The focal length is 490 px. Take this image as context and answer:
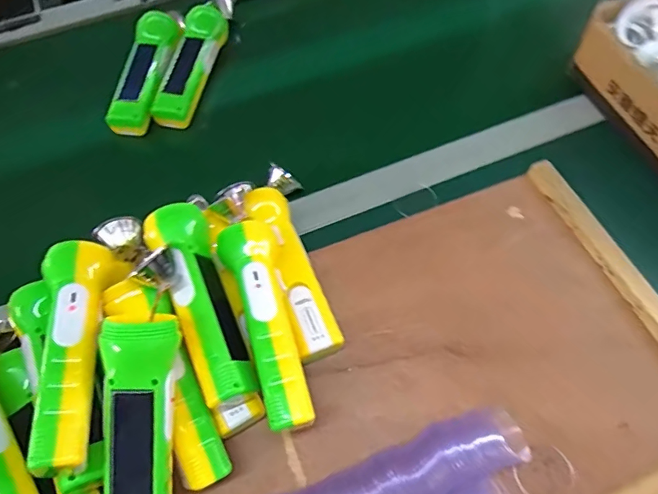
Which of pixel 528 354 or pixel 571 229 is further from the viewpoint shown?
pixel 571 229

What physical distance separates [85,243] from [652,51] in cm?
53.8

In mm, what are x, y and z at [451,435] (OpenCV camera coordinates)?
(92, 143, 368)

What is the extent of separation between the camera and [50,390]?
30.8cm

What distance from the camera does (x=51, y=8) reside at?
663 millimetres

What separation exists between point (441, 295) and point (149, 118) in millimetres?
378

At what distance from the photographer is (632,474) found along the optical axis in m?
0.365

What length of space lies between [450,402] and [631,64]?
37.8 centimetres

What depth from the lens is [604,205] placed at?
640 millimetres

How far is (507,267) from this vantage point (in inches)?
18.29

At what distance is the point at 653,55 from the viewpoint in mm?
464

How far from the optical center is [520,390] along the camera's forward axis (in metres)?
0.408

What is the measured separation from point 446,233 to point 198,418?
0.927 ft

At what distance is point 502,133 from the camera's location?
546 millimetres

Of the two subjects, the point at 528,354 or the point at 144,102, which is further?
the point at 144,102

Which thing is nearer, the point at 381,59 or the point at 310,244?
the point at 310,244

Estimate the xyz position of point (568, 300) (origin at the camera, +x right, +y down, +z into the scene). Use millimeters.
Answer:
(217, 49, 444)

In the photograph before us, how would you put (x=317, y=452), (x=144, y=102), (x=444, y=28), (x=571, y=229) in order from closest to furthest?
1. (x=317, y=452)
2. (x=571, y=229)
3. (x=144, y=102)
4. (x=444, y=28)

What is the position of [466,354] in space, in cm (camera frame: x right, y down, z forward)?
(11.9, 9.4, 42.5)

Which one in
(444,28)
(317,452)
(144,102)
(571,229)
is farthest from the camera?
(444,28)

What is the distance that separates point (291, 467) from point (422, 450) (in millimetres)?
104

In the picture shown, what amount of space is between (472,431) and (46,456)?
0.292 metres

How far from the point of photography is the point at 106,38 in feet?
2.198
